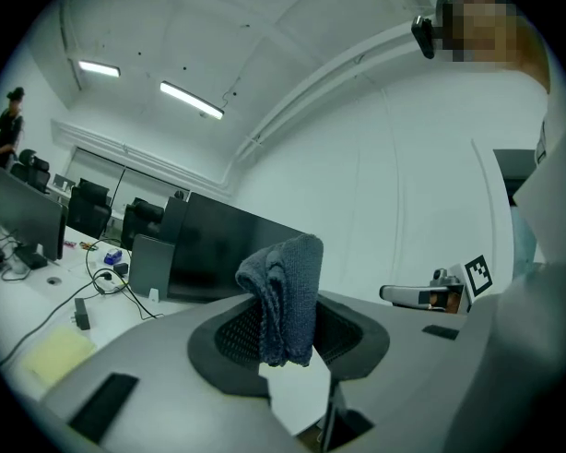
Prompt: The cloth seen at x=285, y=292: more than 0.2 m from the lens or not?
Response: No.

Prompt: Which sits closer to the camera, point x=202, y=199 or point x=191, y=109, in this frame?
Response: point x=202, y=199

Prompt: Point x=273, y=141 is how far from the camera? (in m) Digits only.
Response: 2.61

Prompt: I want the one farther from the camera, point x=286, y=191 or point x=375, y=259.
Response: point x=286, y=191

